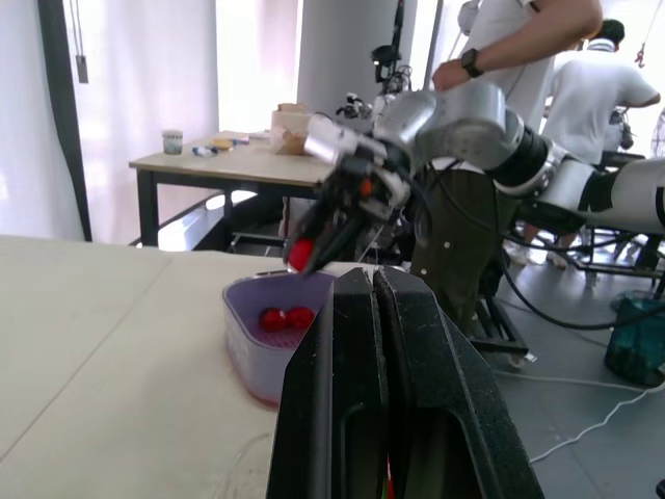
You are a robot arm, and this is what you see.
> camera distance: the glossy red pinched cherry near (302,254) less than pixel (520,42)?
Yes.
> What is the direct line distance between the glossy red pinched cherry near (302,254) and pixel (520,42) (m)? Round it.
0.84
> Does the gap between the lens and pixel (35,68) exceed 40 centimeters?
Yes.
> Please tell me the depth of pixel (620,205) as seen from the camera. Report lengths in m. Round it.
0.33
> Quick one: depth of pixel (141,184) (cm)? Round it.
126
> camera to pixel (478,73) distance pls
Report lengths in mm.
932
